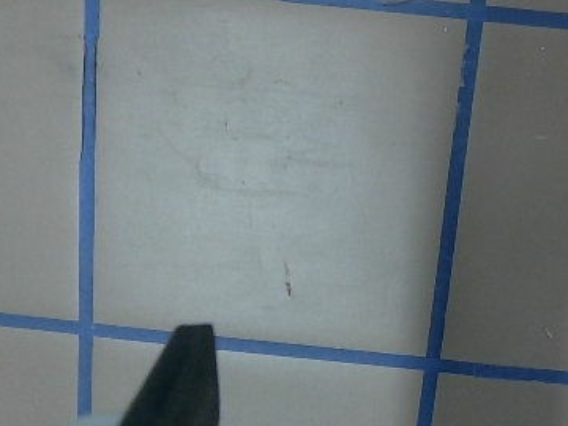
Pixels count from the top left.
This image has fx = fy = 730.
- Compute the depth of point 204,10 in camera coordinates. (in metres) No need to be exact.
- Approximately 0.46 meters
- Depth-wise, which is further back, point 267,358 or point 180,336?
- Point 267,358
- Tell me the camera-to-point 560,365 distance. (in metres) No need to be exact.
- Approximately 0.47 meters
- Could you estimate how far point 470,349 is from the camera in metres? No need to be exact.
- Approximately 0.48 meters
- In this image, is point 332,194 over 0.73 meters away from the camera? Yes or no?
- No
